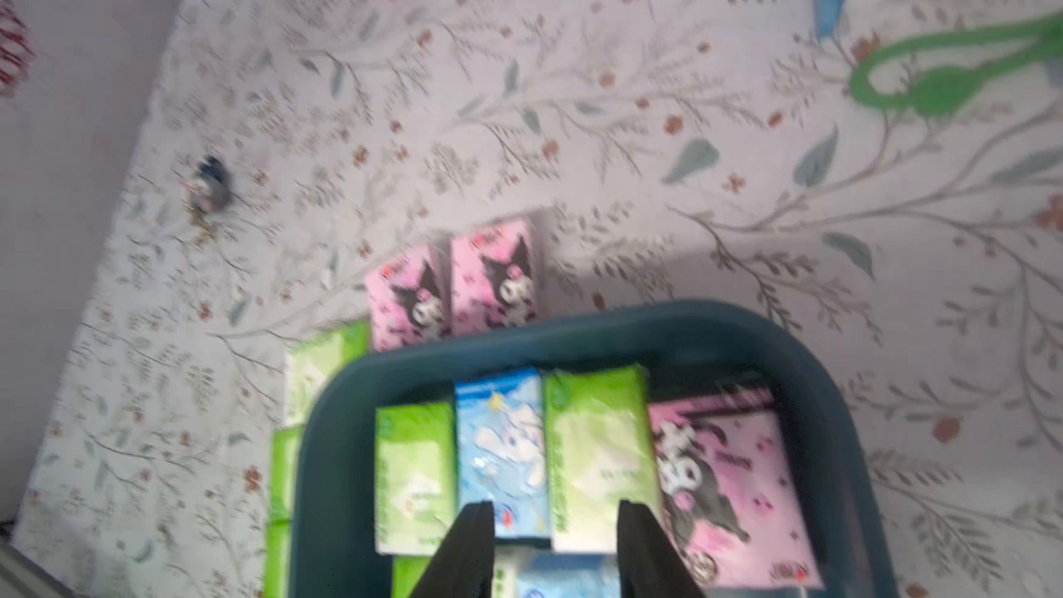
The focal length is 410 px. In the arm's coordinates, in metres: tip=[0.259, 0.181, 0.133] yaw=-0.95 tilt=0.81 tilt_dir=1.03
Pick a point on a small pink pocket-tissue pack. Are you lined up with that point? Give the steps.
Small pink pocket-tissue pack: at (735, 525)
Going straight down, the gripper lands at: (636, 477)
Gap right in the picture ≈ 0.038 m
Gap up in the picture ≈ -0.015 m
Picture right, in the arm's axes = (cos(yaw), sin(yaw)) = (cos(-0.95), sin(-0.95)) = (0.582, -0.813)
Picture up, in the arm's axes = (-sin(yaw), cos(yaw)) = (0.813, 0.582)
Move = gap right * picture right + gap up * picture up = 0.038 * (0.582, -0.813) + (-0.015) * (0.813, 0.582) = (0.010, -0.040) m
New position = tip + move = (0.259, 0.181) + (0.010, -0.040) = (0.269, 0.141) m
Length of the move = sqrt(0.010^2 + (-0.040)^2) = 0.041 m
Lined up (within 0.02 m)? 0.041 >= 0.02, so no
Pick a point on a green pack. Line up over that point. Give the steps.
Green pack: at (601, 451)
Going straight down, the gripper lands at: (636, 477)
Gap right in the picture ≈ -0.015 m
Gap up in the picture ≈ 0.008 m
Picture right, in the arm's axes = (cos(yaw), sin(yaw)) = (cos(-0.95), sin(-0.95)) = (0.582, -0.813)
Picture up, in the arm's axes = (-sin(yaw), cos(yaw)) = (0.813, 0.582)
Move = gap right * picture right + gap up * picture up = -0.015 * (0.582, -0.813) + 0.008 * (0.813, 0.582) = (-0.002, 0.017) m
New position = tip + move = (0.259, 0.181) + (-0.002, 0.017) = (0.257, 0.198) m
Length of the move = sqrt((-0.002)^2 + 0.017^2) = 0.017 m
Lined up before the move (within 0.02 m)? 0.017 < 0.02, so yes
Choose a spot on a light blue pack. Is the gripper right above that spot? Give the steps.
Light blue pack: at (500, 404)
Going straight down, the gripper lands at: (636, 477)
Gap right in the picture ≈ -0.069 m
Gap up in the picture ≈ 0.029 m
Picture right, in the arm's axes = (cos(yaw), sin(yaw)) = (cos(-0.95), sin(-0.95)) = (0.582, -0.813)
Picture up, in the arm's axes = (-sin(yaw), cos(yaw)) = (0.813, 0.582)
Move = gap right * picture right + gap up * picture up = -0.069 * (0.582, -0.813) + 0.029 * (0.813, 0.582) = (-0.017, 0.073) m
New position = tip + move = (0.259, 0.181) + (-0.017, 0.073) = (0.242, 0.254) m
Length of the move = sqrt((-0.017)^2 + 0.073^2) = 0.075 m
Lined up (within 0.02 m)? 0.075 >= 0.02, so no
